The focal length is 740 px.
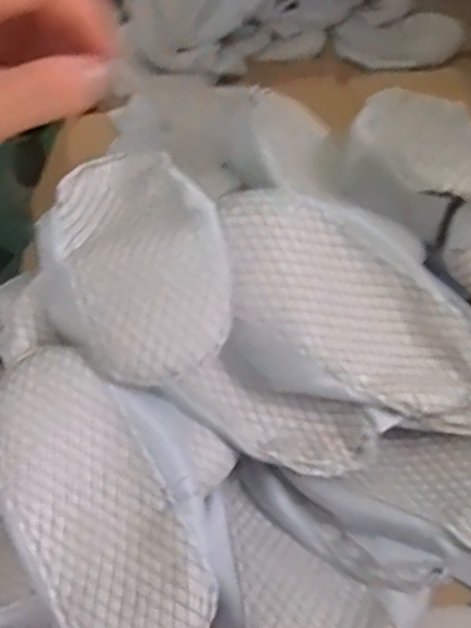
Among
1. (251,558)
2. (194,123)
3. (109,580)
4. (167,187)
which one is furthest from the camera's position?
(194,123)

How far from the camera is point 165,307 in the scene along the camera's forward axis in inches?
28.69

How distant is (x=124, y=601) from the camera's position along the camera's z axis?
66.6 centimetres

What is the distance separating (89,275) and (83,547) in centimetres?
27.4

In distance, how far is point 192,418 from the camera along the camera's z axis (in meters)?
0.790

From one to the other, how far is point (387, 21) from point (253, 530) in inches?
52.25

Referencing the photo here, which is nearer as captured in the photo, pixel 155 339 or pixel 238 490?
pixel 155 339

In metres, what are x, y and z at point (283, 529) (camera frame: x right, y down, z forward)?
(0.049, 0.237, 0.817)

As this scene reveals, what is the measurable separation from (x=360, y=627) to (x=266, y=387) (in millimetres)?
247

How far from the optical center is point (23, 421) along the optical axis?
28.75 inches

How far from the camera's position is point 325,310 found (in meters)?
0.772

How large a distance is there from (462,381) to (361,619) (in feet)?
0.894

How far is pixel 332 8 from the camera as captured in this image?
1685 mm

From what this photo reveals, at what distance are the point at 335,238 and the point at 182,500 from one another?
12.45 inches

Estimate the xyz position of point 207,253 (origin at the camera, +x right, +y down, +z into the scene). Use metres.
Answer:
(-0.032, -0.061, 0.757)

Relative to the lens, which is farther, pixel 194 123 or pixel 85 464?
pixel 194 123

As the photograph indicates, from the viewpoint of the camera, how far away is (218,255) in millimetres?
757

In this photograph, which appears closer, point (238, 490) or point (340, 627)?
point (340, 627)

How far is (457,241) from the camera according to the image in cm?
87.0

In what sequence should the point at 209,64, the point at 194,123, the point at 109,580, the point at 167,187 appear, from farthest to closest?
1. the point at 209,64
2. the point at 194,123
3. the point at 167,187
4. the point at 109,580

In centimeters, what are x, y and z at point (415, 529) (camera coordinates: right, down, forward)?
(17.7, 21.8, 76.8)

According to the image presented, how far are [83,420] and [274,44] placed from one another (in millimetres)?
1198

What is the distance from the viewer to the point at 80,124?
1405 mm
